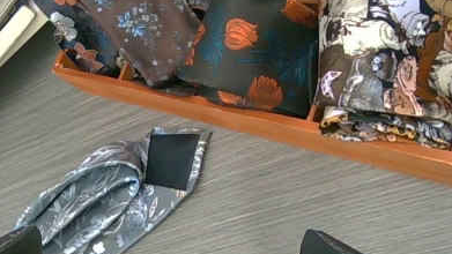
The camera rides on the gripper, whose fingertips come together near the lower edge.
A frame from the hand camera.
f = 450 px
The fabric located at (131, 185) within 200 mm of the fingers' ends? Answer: Nope.
